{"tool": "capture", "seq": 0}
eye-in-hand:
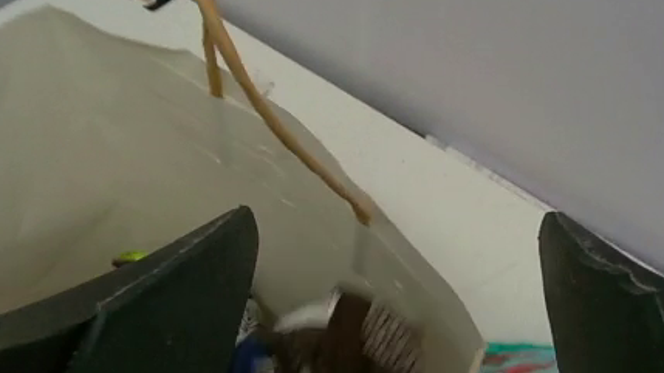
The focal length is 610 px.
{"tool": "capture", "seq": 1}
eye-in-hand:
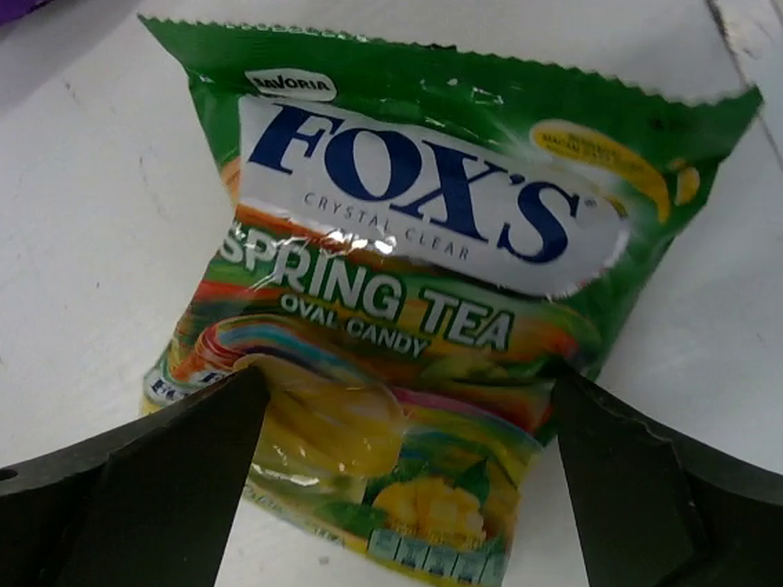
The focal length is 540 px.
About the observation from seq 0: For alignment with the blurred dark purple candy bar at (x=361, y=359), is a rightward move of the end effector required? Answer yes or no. No.
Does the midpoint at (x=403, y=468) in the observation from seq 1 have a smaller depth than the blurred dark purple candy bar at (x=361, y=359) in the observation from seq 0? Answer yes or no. Yes.
